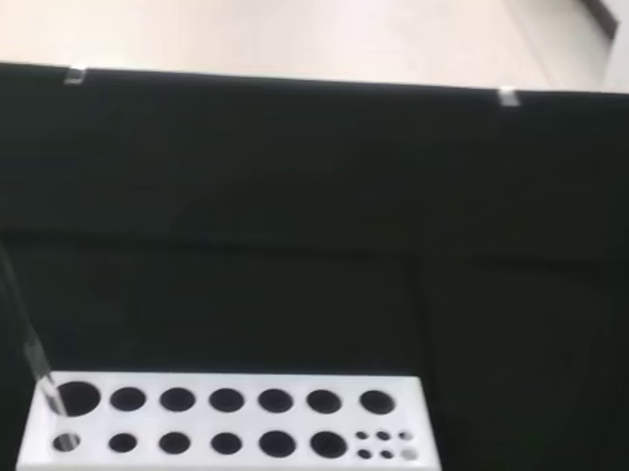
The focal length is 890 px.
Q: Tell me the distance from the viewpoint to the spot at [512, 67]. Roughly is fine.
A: 302 cm
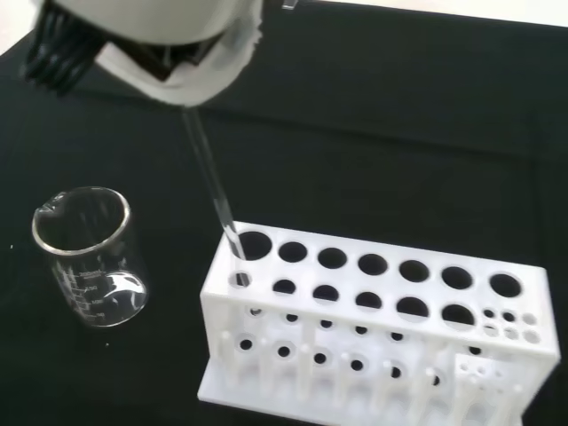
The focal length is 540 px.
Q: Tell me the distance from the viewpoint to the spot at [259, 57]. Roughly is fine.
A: 74 cm
